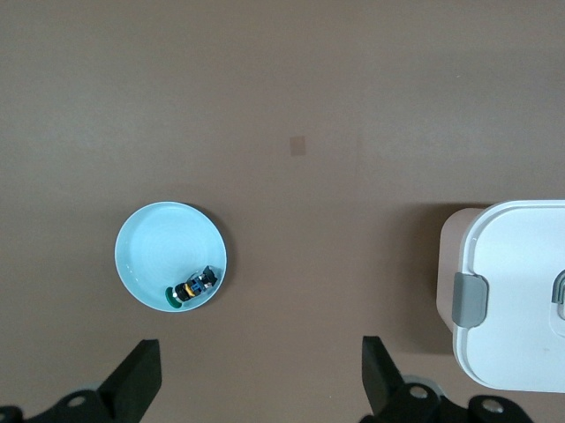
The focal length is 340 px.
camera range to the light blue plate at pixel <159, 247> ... 57 cm
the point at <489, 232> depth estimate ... 39 cm
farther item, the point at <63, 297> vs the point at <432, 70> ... The point at <63, 297>
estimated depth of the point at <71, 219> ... 57 cm
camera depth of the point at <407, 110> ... 52 cm
